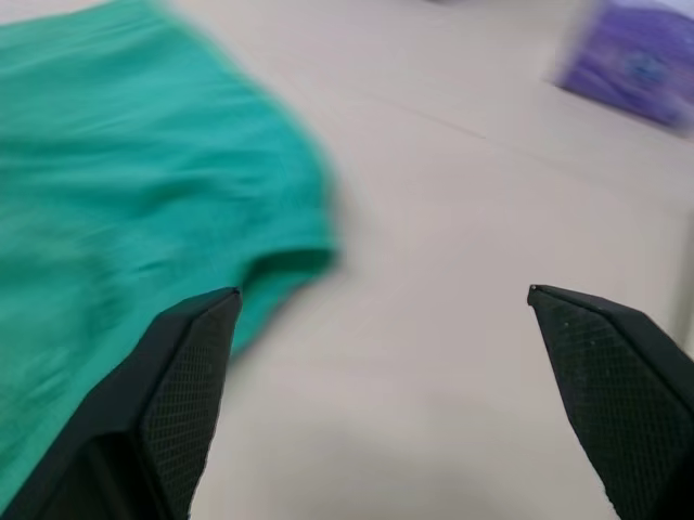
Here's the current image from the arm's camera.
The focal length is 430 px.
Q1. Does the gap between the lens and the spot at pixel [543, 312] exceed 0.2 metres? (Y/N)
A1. N

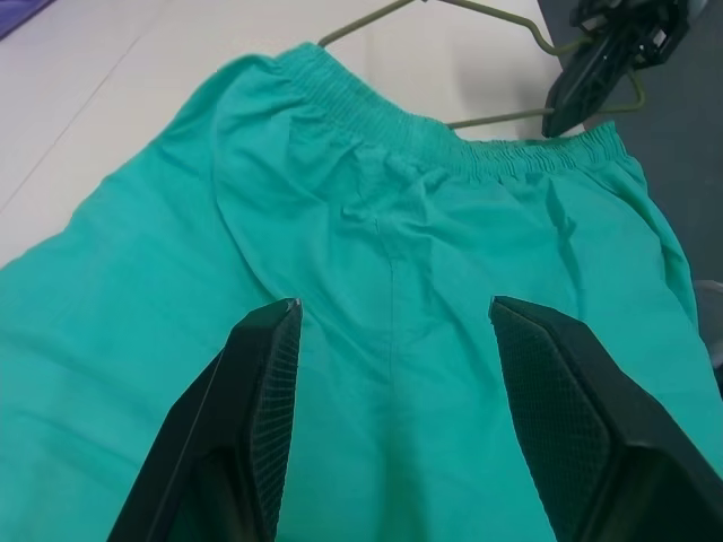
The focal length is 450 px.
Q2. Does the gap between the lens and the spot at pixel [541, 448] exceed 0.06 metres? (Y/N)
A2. Y

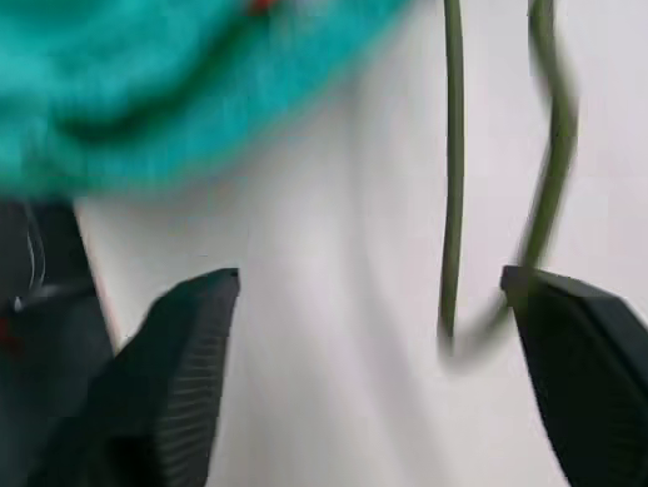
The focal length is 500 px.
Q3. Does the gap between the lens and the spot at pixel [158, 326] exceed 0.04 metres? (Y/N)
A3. Y

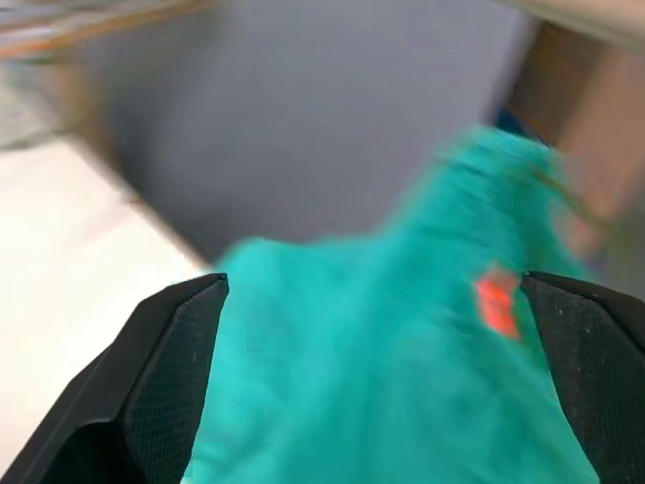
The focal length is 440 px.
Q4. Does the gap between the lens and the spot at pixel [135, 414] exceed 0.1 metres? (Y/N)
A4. N

